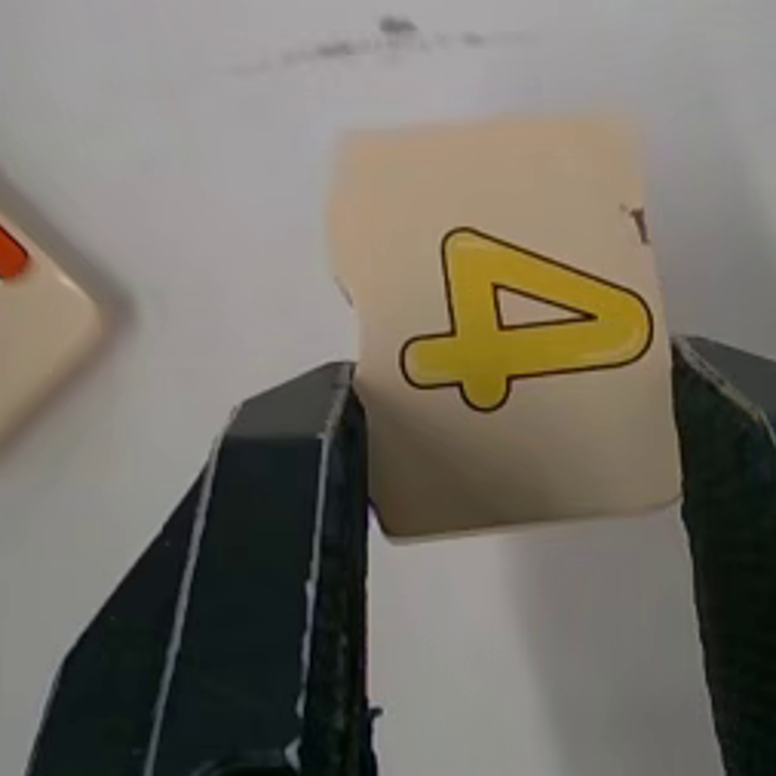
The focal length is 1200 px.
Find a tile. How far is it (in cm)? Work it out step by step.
Pixel: (495, 262)
Opposite edges: (480, 125), (526, 521)
Apparent size = sqrt((526 - 480)**2 + (521 - 125)**2) = 399 px
Real size ~ 3.5 cm
Distance = focal length * real size / apparent size = 1200 * 3.5 / 399 = 10.5 cm
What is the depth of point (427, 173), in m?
0.105
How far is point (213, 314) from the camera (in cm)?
13.6
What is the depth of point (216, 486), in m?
0.078
